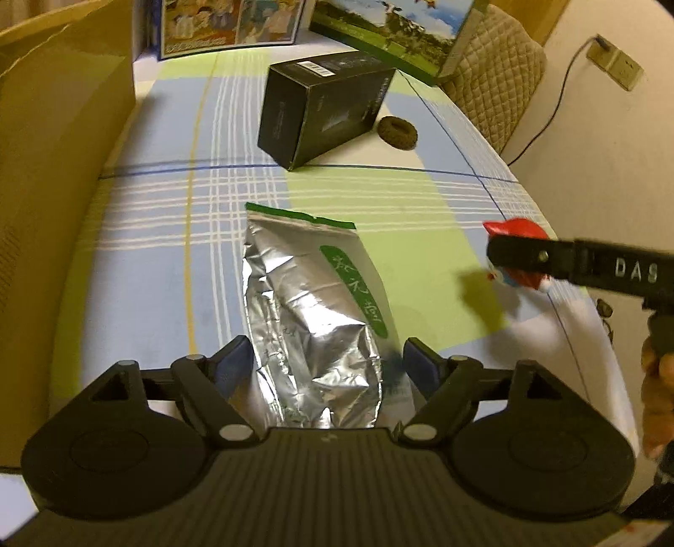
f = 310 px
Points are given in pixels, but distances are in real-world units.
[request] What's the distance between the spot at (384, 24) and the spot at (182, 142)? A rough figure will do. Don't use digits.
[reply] Forty-one centimetres
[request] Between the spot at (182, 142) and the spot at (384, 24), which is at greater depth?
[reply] The spot at (384, 24)
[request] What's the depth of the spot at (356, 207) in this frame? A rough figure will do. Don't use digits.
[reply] Twenty-four centimetres
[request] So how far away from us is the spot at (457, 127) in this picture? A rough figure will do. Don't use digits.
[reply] Thirty-nine centimetres
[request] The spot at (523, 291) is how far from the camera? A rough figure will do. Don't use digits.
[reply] Twenty-four centimetres
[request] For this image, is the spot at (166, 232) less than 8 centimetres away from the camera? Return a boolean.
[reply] False
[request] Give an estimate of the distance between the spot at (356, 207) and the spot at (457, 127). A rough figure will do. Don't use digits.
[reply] Twenty-six centimetres
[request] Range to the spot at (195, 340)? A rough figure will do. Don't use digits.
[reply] Sixteen centimetres
